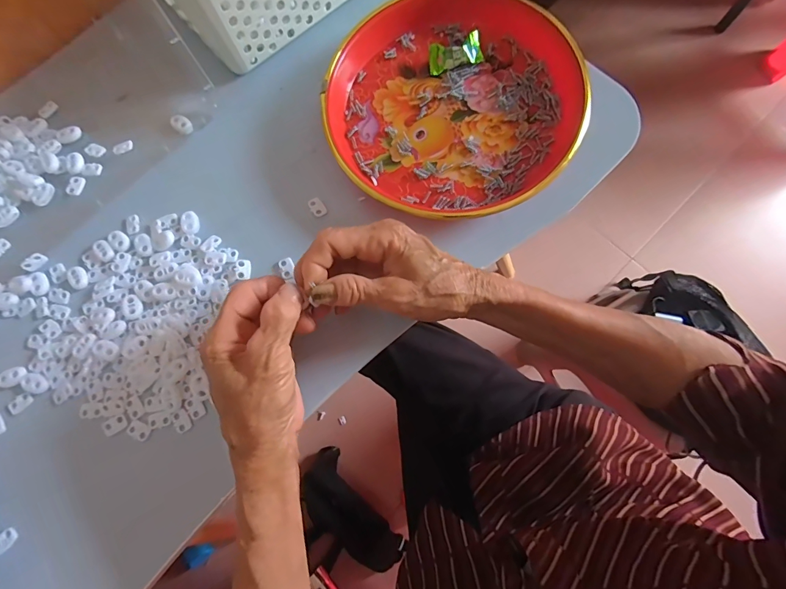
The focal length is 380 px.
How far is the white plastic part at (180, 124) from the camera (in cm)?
36.6
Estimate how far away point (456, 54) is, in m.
0.34
